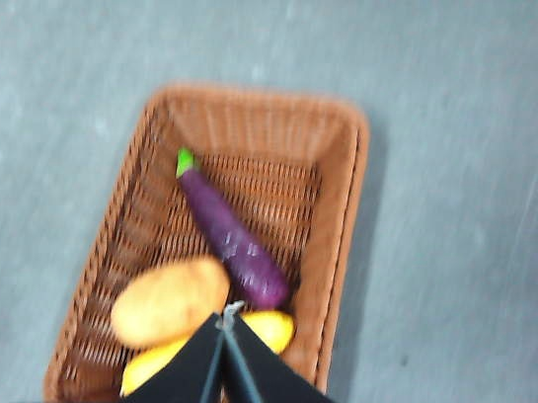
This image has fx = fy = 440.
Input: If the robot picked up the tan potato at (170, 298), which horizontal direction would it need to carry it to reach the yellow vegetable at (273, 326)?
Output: right
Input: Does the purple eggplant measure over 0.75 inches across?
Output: Yes
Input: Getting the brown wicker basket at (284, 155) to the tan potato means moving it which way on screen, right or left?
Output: left
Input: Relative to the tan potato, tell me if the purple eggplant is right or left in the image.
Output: right
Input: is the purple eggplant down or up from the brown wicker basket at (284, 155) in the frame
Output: down
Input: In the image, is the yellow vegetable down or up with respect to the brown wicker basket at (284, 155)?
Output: down
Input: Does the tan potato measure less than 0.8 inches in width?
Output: No
